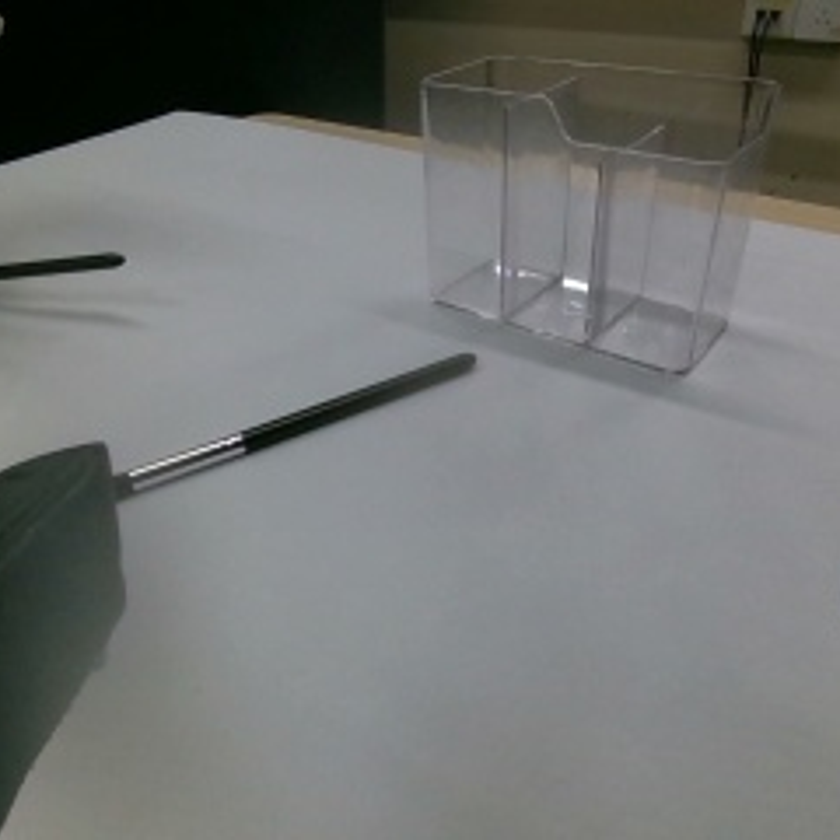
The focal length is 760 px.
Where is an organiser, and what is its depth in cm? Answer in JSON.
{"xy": [593, 211], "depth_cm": 28.7}
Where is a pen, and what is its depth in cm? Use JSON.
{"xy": [320, 418], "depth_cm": 28.5}
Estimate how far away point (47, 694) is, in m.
0.070
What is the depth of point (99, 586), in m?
0.079
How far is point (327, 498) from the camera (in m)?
0.254
